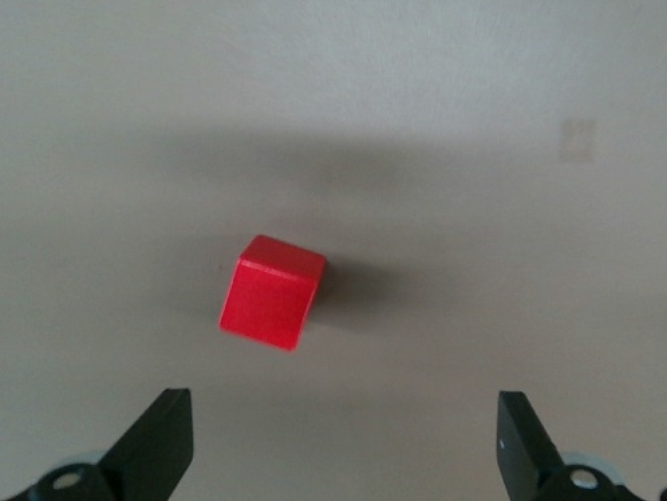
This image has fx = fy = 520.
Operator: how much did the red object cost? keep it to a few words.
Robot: can't tell from the photo
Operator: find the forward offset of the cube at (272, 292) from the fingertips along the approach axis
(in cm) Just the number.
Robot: 15
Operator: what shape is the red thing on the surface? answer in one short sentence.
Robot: it's shaped like a cube.
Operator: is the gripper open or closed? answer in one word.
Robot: open
